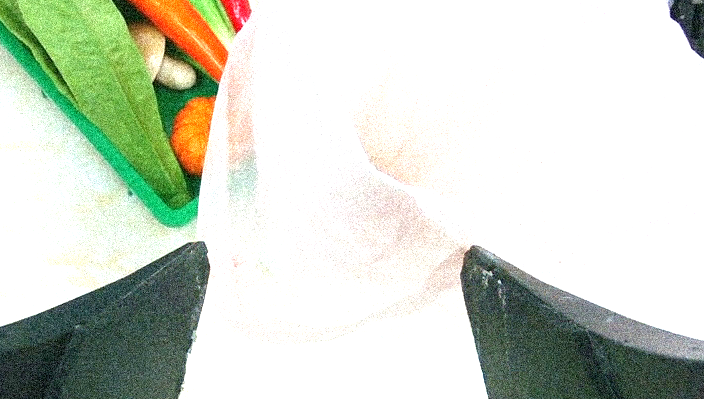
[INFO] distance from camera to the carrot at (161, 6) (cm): 37.0
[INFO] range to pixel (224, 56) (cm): 38.7
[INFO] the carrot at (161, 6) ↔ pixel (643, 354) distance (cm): 41.4
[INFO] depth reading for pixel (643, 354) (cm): 6.4
